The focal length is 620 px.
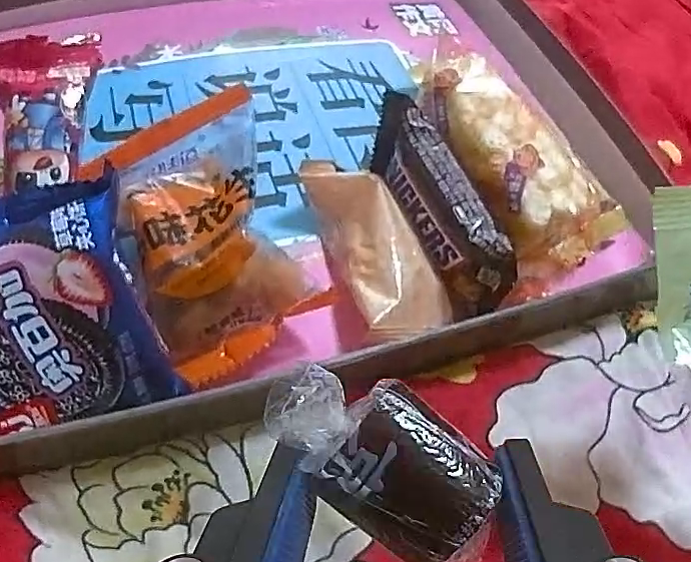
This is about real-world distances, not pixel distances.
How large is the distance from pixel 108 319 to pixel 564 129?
23.2 cm

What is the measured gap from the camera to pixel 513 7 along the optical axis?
0.306 metres

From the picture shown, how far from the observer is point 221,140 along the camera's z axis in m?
0.194

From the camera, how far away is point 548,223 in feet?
0.626

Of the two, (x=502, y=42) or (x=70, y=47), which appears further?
(x=502, y=42)

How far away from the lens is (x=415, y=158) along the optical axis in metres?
0.212

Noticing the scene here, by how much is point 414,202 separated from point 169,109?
113 mm

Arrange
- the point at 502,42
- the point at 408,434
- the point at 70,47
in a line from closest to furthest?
the point at 408,434
the point at 70,47
the point at 502,42

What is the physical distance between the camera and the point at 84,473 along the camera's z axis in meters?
0.160

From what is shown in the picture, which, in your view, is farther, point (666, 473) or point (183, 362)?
point (666, 473)

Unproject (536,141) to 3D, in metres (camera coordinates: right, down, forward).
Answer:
(0.066, -0.049, 0.207)

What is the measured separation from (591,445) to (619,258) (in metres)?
0.085

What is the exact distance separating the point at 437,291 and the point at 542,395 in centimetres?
5.3

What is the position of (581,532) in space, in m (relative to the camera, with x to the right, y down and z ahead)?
(0.036, 0.040, 0.086)

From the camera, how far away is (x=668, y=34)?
38.7 centimetres

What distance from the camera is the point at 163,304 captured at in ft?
0.555

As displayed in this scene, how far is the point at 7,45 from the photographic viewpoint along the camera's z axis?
0.531ft

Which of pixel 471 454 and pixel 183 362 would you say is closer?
pixel 471 454

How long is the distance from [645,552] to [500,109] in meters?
0.164

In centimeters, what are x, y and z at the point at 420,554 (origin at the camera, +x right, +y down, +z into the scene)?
(1.3, 5.0, 10.6)

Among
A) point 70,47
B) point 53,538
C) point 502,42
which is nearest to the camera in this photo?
point 53,538

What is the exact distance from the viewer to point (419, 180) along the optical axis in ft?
0.692

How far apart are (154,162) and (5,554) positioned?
127 millimetres
